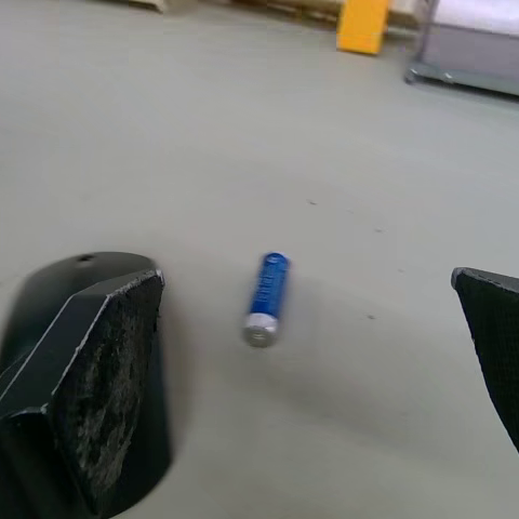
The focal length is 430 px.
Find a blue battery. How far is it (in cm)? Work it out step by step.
Position in the image: (261, 327)
Opposite edges: (253, 296), (281, 303)
Size in the image = sqrt((281 - 253)^2 + (303 - 296)^2) = 29 px
True size ≈ 1.3 cm
Distance from the camera = focal length * true size / size in the image = 430 * 1.3 / 29 = 19.3 cm
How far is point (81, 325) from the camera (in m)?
0.066
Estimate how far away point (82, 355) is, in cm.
6.3
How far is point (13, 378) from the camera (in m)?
0.059
